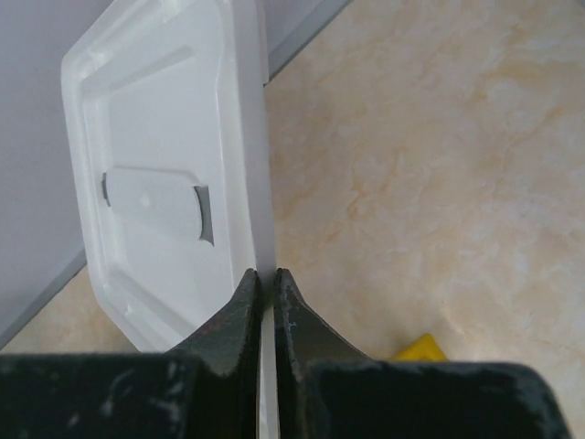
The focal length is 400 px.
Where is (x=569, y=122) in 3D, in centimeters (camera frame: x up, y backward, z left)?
(7.5, -30.8, -21.3)

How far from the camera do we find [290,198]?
42.9 centimetres

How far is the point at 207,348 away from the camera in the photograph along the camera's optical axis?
76mm

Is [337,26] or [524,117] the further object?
[337,26]

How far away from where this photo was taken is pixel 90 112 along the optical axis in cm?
30.1

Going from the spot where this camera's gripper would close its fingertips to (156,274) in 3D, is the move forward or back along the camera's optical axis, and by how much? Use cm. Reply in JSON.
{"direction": "forward", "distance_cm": 11.1}

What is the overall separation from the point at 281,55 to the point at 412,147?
181mm

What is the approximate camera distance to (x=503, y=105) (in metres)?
0.330

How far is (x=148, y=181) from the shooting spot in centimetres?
25.1

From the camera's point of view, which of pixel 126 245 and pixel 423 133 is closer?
pixel 126 245

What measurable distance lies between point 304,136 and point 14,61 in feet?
0.871

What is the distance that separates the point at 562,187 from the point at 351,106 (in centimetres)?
19.4

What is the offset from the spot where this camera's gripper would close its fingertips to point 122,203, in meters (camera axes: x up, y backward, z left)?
(0.033, -0.143, 0.119)

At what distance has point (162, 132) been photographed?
225mm

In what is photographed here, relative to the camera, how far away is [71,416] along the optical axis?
0.030m

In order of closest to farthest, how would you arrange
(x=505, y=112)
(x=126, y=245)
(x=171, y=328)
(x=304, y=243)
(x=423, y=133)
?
(x=171, y=328), (x=126, y=245), (x=505, y=112), (x=423, y=133), (x=304, y=243)

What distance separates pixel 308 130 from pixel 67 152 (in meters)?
0.268

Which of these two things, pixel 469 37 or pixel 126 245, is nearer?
pixel 126 245

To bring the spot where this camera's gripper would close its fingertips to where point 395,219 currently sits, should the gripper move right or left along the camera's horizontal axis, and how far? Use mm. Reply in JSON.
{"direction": "right", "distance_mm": 104}

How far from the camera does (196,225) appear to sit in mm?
205

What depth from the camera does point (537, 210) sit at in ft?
1.042

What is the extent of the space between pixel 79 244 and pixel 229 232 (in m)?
0.537

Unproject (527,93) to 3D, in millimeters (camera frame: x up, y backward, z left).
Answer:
(101, -321, -189)

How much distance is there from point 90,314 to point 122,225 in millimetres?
380

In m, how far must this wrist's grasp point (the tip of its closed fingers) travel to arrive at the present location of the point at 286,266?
0.283

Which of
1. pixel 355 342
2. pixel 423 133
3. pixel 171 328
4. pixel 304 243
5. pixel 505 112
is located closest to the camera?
pixel 171 328

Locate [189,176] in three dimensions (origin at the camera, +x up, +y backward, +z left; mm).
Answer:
(23, -206, 54)
